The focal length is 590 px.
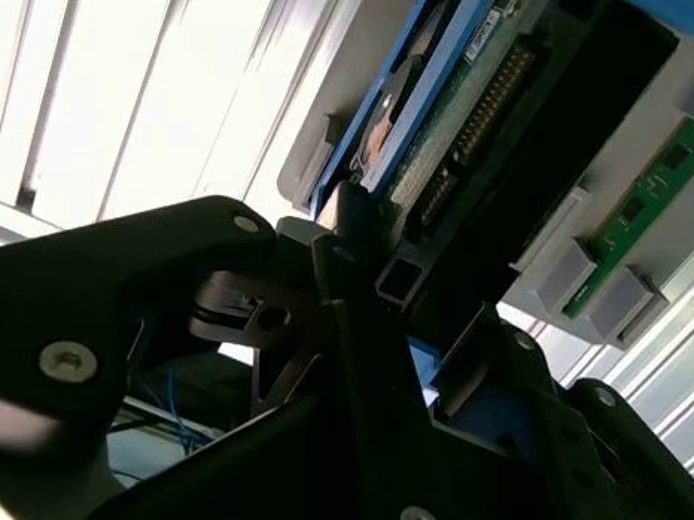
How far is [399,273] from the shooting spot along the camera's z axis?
12.2 cm

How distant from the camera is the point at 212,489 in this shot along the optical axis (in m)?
0.067

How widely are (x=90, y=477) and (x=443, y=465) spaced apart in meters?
0.044

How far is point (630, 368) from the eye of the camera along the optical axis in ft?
1.129

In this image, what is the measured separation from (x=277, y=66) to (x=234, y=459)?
0.229 meters

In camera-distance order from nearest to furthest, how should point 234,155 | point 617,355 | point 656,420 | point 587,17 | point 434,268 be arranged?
point 587,17 → point 434,268 → point 234,155 → point 617,355 → point 656,420

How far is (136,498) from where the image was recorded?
0.063 meters

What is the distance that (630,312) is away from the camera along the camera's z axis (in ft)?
0.960

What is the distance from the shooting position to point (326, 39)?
26.4 cm

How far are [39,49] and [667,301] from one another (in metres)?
0.321

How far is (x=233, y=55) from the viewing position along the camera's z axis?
10.60 inches

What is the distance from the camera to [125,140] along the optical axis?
28.9 cm

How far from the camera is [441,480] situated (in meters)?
0.074

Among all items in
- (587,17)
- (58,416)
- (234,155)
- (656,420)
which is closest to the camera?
(58,416)

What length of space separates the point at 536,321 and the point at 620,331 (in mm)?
46

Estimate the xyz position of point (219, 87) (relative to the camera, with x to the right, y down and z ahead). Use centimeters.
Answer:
(-5.9, -7.9, 27.6)

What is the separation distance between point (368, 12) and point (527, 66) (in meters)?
0.164

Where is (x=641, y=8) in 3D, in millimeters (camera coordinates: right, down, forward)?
(48, -41, 96)

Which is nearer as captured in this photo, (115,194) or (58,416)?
(58,416)

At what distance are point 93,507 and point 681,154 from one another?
276mm

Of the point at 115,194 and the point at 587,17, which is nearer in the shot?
the point at 587,17

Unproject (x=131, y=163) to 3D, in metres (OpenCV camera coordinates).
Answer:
(-0.106, -0.048, 0.294)
